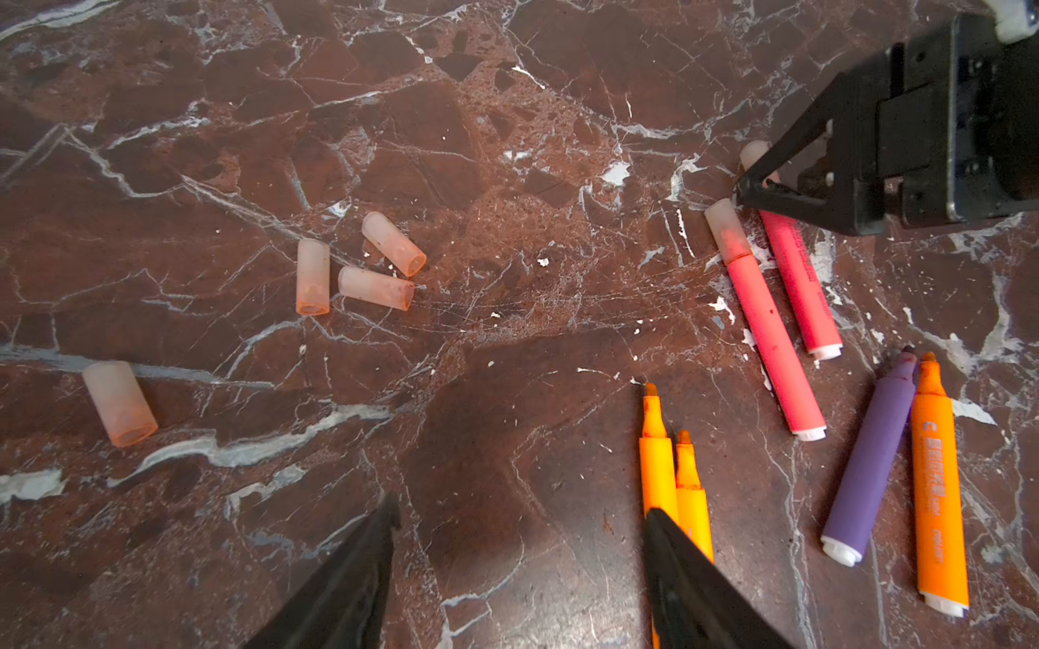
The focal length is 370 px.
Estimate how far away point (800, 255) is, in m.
0.219
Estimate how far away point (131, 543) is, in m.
0.162
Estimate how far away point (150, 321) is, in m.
0.189
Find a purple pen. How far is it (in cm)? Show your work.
Pixel: (872, 461)
Endpoints: (837, 561), (911, 348)
Size in pixels = √((911 − 837)² + (561 − 348)²) = 225 px
Actual size ≈ 12.2 cm
Distance from the camera = focal length × actual size / size in pixels = 370 × 12.2 / 225 = 20.1 cm
